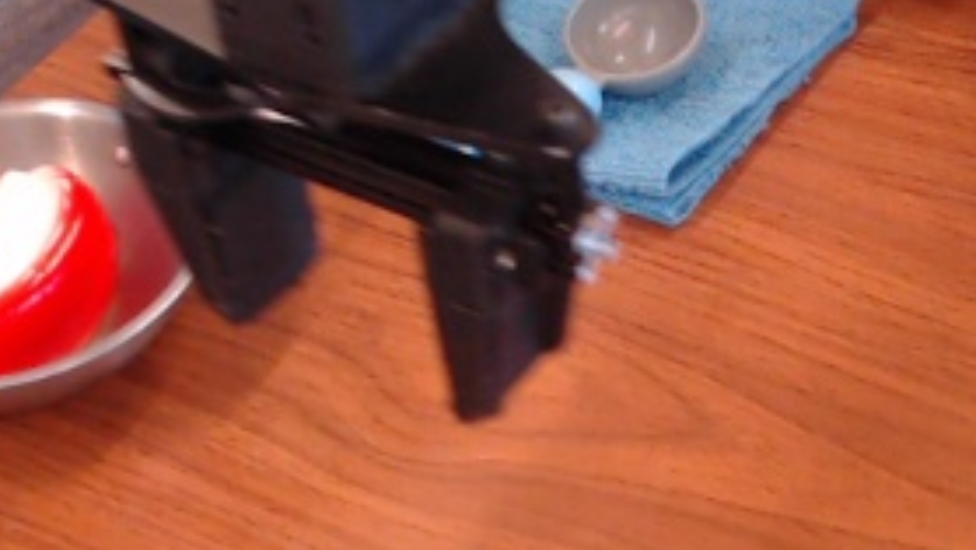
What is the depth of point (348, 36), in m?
0.332
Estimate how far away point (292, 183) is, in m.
0.399
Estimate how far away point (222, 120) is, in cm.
37.2
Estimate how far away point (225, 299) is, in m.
0.394
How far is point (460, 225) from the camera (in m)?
0.339
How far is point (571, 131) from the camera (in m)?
0.330
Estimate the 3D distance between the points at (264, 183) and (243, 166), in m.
0.008
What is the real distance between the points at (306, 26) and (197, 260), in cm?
7.3
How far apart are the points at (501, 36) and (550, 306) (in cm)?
5.2
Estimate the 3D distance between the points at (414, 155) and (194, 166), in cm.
4.4
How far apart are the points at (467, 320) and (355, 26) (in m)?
0.052
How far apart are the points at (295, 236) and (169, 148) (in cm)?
4.1
